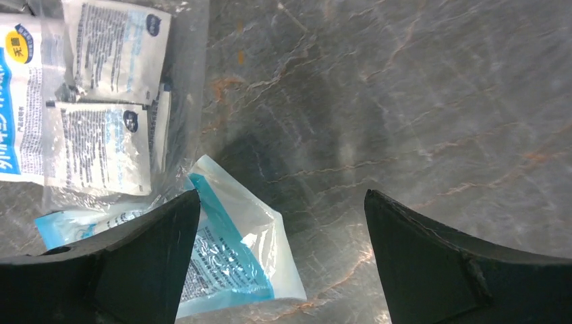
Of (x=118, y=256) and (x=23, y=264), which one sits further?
(x=118, y=256)

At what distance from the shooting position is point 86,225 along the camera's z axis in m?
0.176

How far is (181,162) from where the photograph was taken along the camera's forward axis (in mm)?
178

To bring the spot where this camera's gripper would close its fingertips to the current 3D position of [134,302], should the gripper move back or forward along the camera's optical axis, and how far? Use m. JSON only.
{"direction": "back", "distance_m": 0.065}

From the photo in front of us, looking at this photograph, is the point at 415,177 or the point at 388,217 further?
the point at 415,177

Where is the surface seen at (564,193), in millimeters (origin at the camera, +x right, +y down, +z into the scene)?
(159, 17, 164)

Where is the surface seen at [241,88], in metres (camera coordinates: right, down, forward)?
(-0.025, -0.043, 0.168)

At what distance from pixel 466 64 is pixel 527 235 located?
107 mm

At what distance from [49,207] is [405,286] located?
8.49 inches

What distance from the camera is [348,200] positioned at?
6.91 inches

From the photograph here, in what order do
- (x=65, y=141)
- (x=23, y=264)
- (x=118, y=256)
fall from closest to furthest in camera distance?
(x=23, y=264)
(x=118, y=256)
(x=65, y=141)

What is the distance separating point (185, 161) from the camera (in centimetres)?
17.8

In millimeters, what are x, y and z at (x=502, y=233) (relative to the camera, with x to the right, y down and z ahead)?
(130, 42, 171)

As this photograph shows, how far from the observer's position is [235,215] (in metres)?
0.152

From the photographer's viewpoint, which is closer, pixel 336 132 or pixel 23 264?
pixel 23 264

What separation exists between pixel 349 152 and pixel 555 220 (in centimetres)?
12.5

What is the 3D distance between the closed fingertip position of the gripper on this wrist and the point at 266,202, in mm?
33

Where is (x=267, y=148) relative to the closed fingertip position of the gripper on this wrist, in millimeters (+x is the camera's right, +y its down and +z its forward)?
(-9, -26, 24)

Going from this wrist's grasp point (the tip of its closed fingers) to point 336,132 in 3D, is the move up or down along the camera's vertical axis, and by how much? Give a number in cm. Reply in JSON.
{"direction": "up", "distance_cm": 3.4}

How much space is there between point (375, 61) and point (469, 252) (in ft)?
0.386

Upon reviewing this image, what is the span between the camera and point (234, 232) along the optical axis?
5.99 inches

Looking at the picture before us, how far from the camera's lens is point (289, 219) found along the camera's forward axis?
181 mm

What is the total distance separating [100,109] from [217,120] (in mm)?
60

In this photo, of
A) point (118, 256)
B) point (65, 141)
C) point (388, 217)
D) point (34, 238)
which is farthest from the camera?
point (34, 238)

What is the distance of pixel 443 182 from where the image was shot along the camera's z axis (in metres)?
0.169

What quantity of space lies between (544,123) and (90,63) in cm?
24.3

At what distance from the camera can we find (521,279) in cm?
5.1
